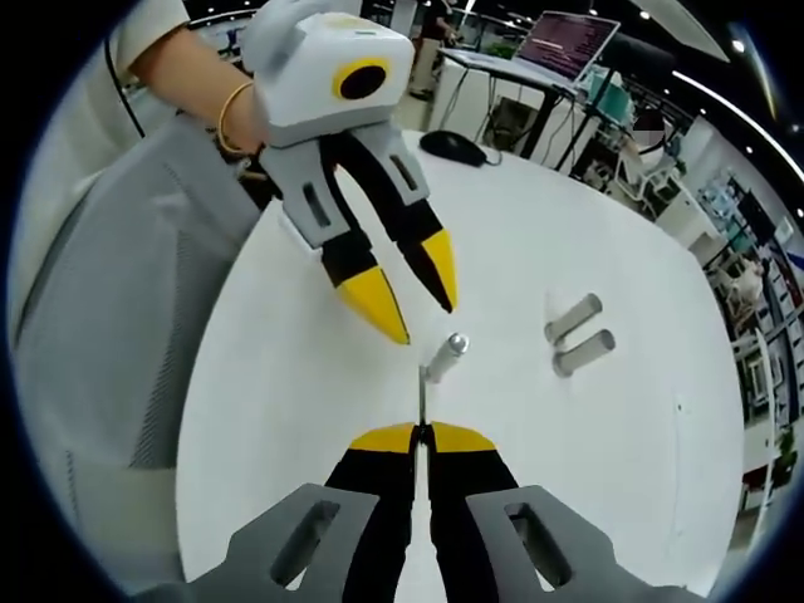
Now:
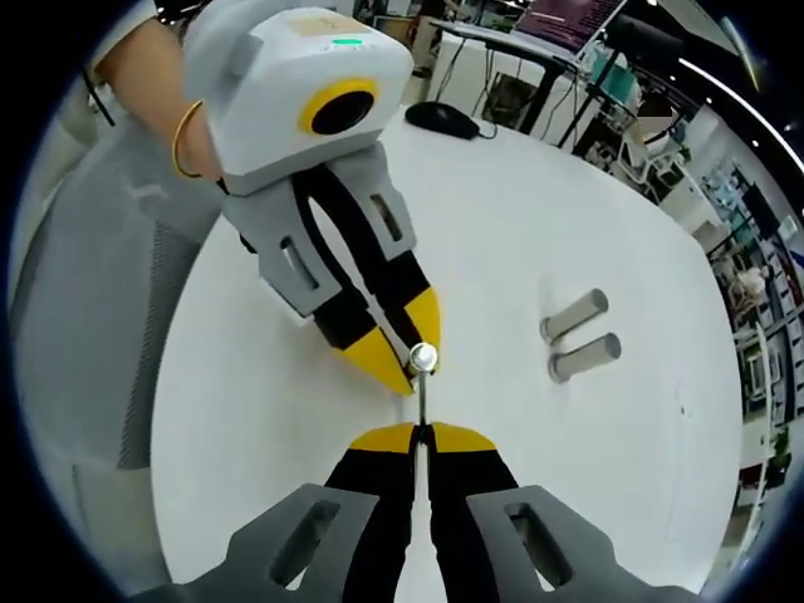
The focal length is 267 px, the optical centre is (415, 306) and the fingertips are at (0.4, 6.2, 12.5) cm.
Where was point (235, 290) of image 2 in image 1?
[272, 286]
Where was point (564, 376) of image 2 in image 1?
[567, 371]
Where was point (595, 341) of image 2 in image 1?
[592, 338]
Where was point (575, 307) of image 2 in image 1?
[574, 310]
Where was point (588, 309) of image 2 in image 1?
[585, 311]
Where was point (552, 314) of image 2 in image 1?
[554, 319]
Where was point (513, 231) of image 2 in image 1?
[518, 248]
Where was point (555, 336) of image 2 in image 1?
[558, 337]
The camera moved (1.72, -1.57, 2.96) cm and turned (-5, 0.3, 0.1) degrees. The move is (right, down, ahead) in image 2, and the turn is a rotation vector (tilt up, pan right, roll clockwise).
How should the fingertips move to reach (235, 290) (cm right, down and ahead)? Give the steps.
Match in image 1: (272, 286)
Lens distortion: too large to triangulate
Depth by eye ≈ 17.6 cm
Right of the camera ≈ -14.2 cm
Down from the camera ≈ -1.3 cm
From the fingertips = (right, down, depth) − fingertips = (-14.2, -1.3, 17.6) − (0.4, 6.2, 12.5) = (-14.6, -7.5, 5.1) cm
Would the fingertips close on that exact spot? no
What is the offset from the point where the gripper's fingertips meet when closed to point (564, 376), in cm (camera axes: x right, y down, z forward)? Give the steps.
Match in image 1: (567, 371)
Lens distortion: noticeable, but triangulation still works here
Corrected for the turn = (567, 371) rotated by (5, -0.3, -0.1) degrees = (563, 346)
Disparity in y = 346 − 376 = -30 px
Pixels from centre = 346 − 306 = 40 px
Depth = (focal length × move down − pixels from centre × move ahead) / disparity = (267 × (-1.57) − 40 × 2.96) / (-30) = (-419.19 − 118.4) / (-30) = -537.59 / (-30) = 17.9 cm
Right of the camera ≈ 11.6 cm
Down from the camera ≈ 5.4 cm
From the fingertips = (right, down, depth) − fingertips = (11.6, 5.4, 17.9) − (0.4, 6.2, 12.5) = (11.2, -0.8, 5.4) cm
Would the fingertips close on that exact spot? no
